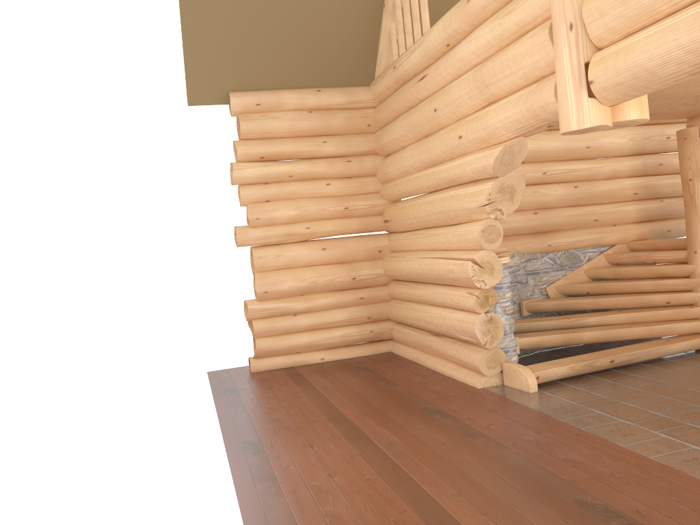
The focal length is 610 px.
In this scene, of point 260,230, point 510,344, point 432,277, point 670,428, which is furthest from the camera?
point 260,230

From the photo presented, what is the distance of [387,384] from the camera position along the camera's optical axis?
25.7 ft

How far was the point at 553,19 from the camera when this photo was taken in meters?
5.01

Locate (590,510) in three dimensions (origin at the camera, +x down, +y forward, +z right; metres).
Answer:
(1.60, 3.90, 1.55)

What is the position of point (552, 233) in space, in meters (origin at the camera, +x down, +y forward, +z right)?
(-0.43, 8.87, 2.96)

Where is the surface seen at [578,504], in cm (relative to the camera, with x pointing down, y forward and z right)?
(160, 400, 151)

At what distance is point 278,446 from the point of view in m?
5.83

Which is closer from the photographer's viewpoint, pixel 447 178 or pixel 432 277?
pixel 447 178

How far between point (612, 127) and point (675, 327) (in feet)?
12.2

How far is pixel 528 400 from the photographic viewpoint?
6.46 metres

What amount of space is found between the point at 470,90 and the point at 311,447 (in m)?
4.12

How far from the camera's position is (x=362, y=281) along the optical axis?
991 centimetres

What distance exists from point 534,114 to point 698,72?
169 centimetres

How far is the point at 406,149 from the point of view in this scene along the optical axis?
8.75 metres

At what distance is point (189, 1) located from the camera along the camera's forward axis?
8.38 metres

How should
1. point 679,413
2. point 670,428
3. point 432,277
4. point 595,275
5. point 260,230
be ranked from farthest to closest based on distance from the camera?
point 260,230 → point 595,275 → point 432,277 → point 679,413 → point 670,428

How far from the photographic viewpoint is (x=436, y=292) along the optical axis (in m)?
8.18

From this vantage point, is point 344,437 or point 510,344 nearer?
point 344,437

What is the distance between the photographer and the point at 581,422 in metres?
5.61

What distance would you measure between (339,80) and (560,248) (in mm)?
4333

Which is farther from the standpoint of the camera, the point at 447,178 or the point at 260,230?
the point at 260,230

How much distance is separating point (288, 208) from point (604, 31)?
19.0 ft

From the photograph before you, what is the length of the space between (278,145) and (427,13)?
9.74ft
